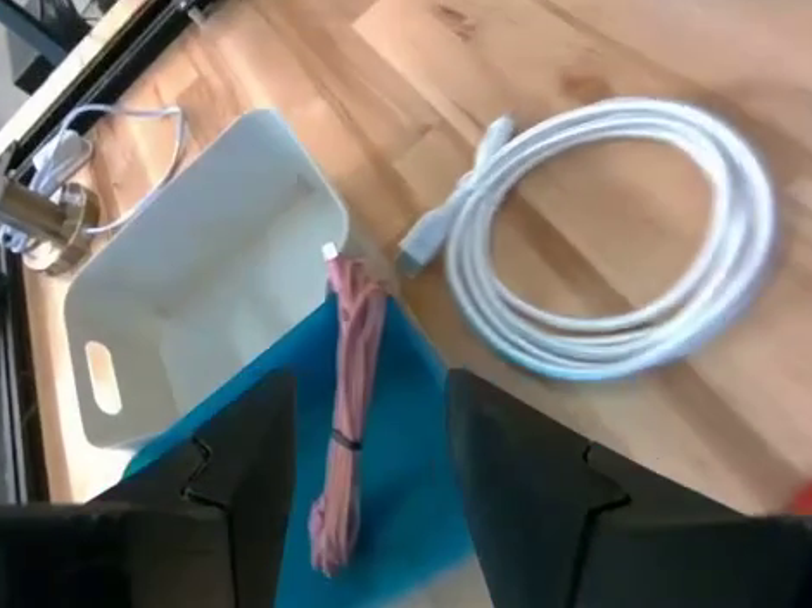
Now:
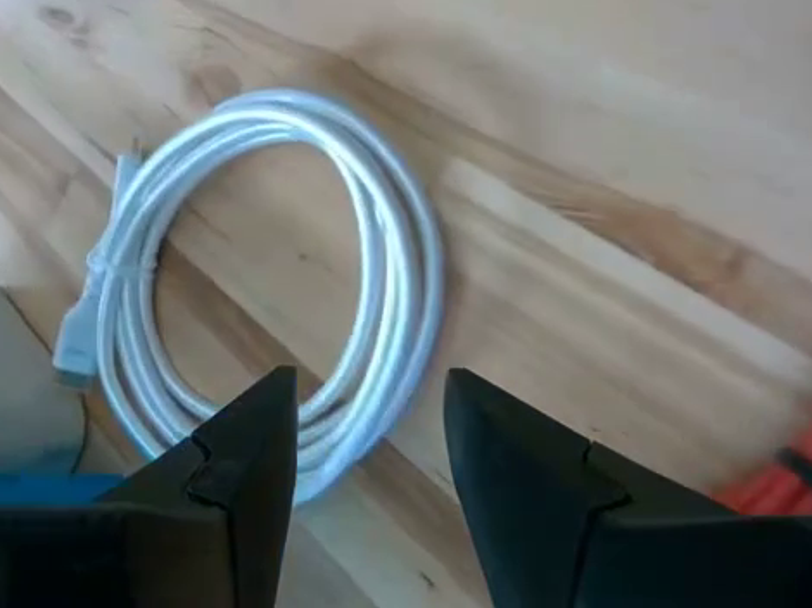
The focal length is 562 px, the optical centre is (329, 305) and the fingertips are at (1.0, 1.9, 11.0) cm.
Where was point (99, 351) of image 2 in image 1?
[449, 249]
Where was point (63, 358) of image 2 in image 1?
[409, 244]
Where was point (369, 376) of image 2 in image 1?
[692, 309]
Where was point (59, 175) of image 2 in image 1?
[420, 124]
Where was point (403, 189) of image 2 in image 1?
[756, 186]
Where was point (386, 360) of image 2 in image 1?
[709, 302]
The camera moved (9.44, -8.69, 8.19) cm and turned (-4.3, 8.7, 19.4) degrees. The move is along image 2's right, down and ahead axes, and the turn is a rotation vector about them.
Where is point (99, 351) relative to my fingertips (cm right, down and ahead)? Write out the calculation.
Same point in image 1: (449, 249)
Lens distortion: small
Without the rotation = (449, 249) rotated by (4.3, -8.7, -19.4) degrees = (332, 186)
Parallax in x = 332 - 99 = 233 px
Pixels from centre = 332 - 329 = 3 px
Depth = (focal length * move right - pixels from centre * move ahead) / parallax = (562 * 9.44 - 3 * 8.19) / 233 = (5305.28 - 24.57) / 233 = 5280.71 / 233 = 22.7 cm
Right of the camera = (x - centre x) * depth / focal length = (99 - 329) * 22.7 / 562 = -9.3 cm
Down from the camera = (y - centre y) * depth / focal length = (351 - 305) * 22.7 / 562 = 1.9 cm
From the fingertips = (right, down, depth) - fingertips = (-9.3, 1.9, 22.7) - (1.0, 1.9, 11.0) = (-10.3, 0.0, 11.7) cm
Would closing now pinch that exact spot? no
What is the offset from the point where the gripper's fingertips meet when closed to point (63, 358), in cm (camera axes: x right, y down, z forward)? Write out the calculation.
Same point in image 1: (409, 244)
Lens distortion: small
Without the rotation = (409, 244) rotated by (4.3, -8.7, -19.4) degrees = (293, 193)
Parallax in x = 293 - 63 = 230 px
Pixels from centre = 293 - 329 = -36 px
Depth = (focal length * move right - pixels from centre * move ahead) / parallax = (562 * 9.44 - (-36) * 8.19) / 230 = (5305.28 - (-294.84)) / 230 = 5600.12 / 230 = 24.3 cm
Right of the camera = (x - centre x) * depth / focal length = (63 - 329) * 24.3 / 562 = -11.5 cm
Down from the camera = (y - centre y) * depth / focal length = (358 - 305) * 24.3 / 562 = 2.3 cm
From the fingertips = (right, down, depth) - fingertips = (-11.5, 2.3, 24.3) - (1.0, 1.9, 11.0) = (-12.5, 0.4, 13.3) cm
Would closing now pinch that exact spot? no
